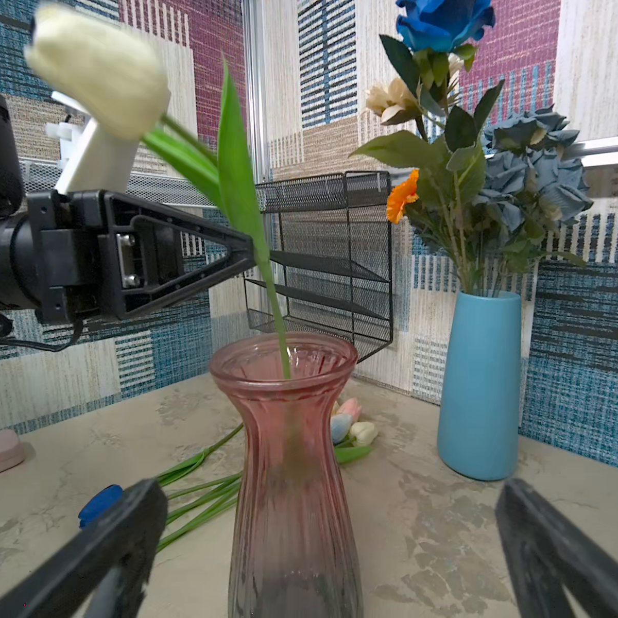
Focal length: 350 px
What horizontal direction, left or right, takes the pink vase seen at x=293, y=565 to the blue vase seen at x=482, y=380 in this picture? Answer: right
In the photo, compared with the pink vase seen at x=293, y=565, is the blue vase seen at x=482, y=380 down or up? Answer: up
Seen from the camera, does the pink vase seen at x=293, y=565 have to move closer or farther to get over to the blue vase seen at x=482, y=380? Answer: farther
